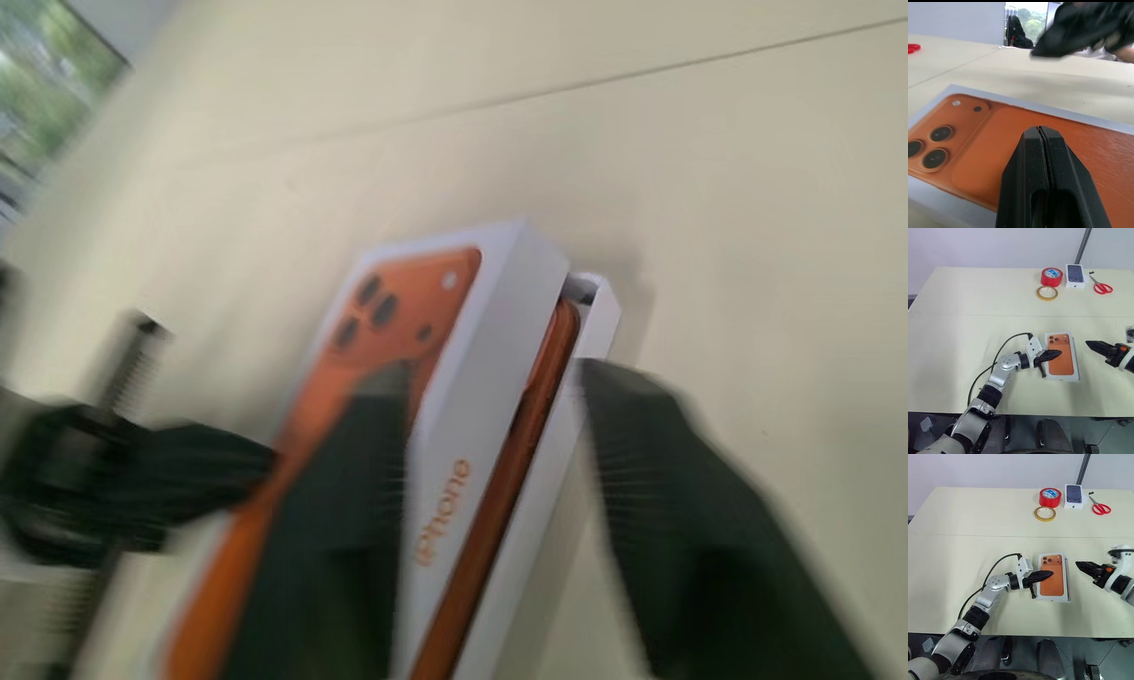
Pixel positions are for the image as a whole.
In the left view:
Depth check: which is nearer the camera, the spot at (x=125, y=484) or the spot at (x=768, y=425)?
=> the spot at (x=768, y=425)
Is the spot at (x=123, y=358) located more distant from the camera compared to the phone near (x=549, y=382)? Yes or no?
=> yes
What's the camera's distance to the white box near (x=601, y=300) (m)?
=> 0.188 m
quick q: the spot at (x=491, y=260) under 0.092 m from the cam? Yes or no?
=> no
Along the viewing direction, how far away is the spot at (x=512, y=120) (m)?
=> 0.282 m
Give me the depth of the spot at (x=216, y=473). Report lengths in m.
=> 0.185 m
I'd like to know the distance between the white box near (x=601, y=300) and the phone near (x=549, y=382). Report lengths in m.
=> 0.035 m
